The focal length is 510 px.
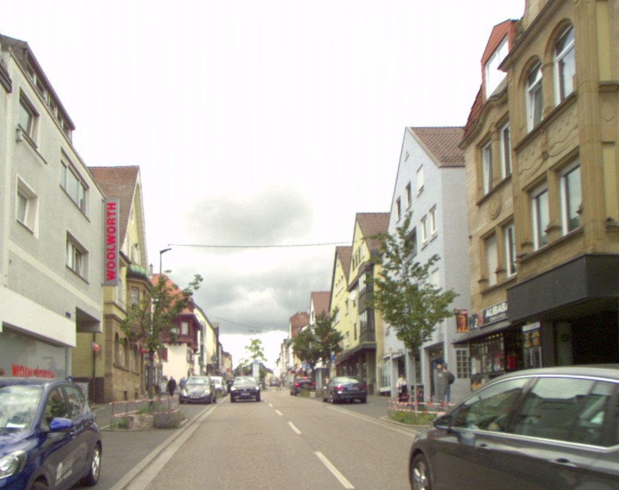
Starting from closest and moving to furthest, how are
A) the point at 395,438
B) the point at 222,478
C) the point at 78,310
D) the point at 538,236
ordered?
the point at 222,478, the point at 395,438, the point at 538,236, the point at 78,310

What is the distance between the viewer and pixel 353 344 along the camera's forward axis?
43354 mm

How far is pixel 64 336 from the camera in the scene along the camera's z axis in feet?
54.4

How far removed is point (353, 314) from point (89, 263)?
89.7 feet

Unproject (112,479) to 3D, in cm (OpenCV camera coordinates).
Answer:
(-309, 356, 700)

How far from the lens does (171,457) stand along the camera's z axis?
30.0 feet

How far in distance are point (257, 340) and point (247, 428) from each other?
52.5 meters

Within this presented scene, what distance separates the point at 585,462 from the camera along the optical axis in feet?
10.9

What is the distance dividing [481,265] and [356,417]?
24.5ft

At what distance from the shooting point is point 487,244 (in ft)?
67.3

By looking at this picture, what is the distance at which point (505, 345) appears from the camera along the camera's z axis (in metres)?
17.9

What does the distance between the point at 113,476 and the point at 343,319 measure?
4205 cm

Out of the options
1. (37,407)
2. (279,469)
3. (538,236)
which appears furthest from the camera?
(538,236)

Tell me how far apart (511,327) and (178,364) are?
4831cm

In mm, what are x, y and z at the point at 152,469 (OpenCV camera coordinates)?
(-2761, 3812, 7949)

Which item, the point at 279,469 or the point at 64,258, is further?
the point at 64,258

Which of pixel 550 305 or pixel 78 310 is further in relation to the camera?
pixel 78 310

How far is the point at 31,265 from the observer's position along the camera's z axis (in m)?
14.4

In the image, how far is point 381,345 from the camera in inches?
1376

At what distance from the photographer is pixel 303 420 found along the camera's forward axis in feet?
51.9

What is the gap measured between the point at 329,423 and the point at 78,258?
12.5 m

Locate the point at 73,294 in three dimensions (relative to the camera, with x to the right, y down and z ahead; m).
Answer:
(-8.84, 1.69, 18.02)

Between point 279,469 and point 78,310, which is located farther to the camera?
point 78,310
